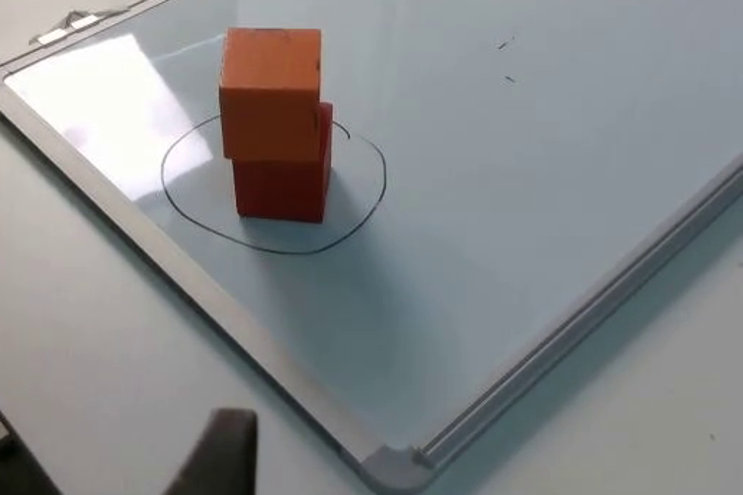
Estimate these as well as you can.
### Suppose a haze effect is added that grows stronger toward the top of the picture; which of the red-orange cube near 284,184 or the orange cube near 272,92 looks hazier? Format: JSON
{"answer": "the orange cube"}

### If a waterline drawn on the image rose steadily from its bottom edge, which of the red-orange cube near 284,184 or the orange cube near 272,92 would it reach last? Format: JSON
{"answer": "the orange cube"}

